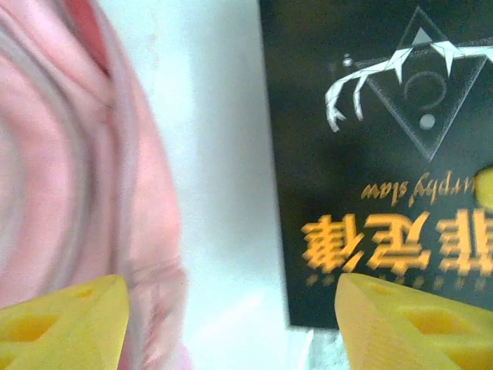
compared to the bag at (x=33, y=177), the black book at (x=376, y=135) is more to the right in this shot.
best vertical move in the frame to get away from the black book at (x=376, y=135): down
